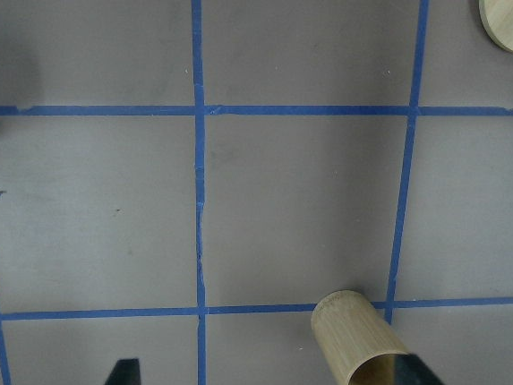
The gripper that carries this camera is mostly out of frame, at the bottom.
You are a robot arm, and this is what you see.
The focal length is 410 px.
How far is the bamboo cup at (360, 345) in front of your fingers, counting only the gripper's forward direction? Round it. roughly 0.25 m
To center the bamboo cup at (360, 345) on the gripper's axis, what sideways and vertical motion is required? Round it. 0.11 m to the right, 0.10 m down
